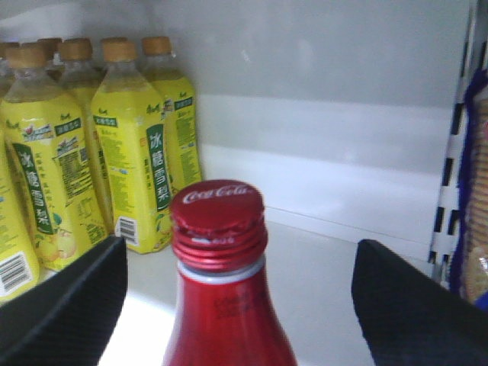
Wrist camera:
lateral offset of the red coke from the gripper fingers? Left by 0.4 centimeters
